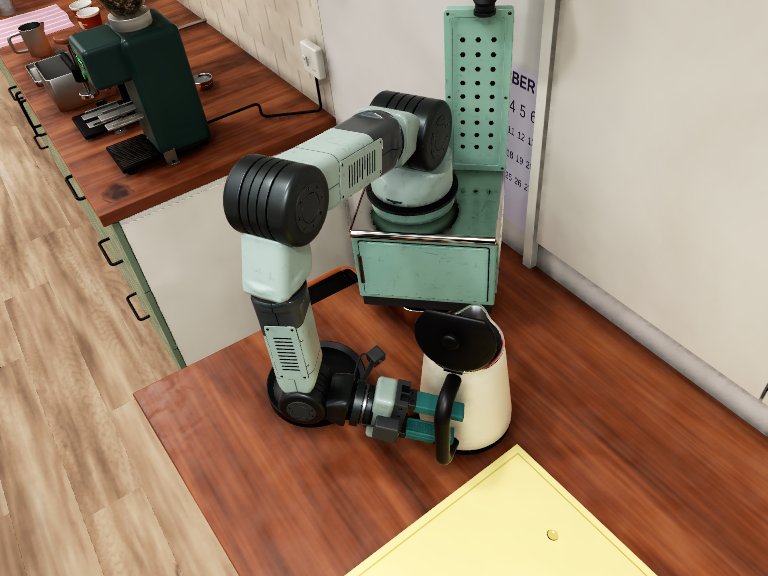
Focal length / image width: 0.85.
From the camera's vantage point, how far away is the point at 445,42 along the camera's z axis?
3.497 ft

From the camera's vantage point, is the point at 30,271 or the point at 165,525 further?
the point at 30,271

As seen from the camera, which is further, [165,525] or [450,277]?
[165,525]

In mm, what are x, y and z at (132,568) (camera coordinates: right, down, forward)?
(-734, 818, 1915)

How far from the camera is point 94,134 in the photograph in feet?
6.242

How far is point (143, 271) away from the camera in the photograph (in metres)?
1.808

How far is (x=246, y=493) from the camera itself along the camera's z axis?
105.9 cm

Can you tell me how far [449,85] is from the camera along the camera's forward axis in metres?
1.118

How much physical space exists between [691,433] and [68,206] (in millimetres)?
3083

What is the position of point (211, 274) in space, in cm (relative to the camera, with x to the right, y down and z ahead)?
(-51.2, -4.0, 194.8)

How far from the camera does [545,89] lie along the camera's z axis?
3.581 feet

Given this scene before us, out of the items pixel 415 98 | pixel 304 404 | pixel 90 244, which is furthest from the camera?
pixel 90 244

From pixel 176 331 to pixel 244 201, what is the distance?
1.340 m

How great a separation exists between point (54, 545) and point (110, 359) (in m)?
0.728

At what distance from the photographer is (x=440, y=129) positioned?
3.450 feet

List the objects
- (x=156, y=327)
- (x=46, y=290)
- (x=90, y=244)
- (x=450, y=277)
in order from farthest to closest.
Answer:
(x=90, y=244) → (x=46, y=290) → (x=156, y=327) → (x=450, y=277)

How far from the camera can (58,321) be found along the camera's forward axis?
2682 mm

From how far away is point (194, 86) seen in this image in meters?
1.714

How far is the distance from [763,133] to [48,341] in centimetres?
257.2

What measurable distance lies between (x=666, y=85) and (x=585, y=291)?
1.559 ft

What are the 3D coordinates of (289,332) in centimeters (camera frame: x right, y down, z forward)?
(-12.3, 5.8, 85.7)

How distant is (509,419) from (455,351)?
9.26 inches

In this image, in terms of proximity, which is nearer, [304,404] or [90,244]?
[304,404]
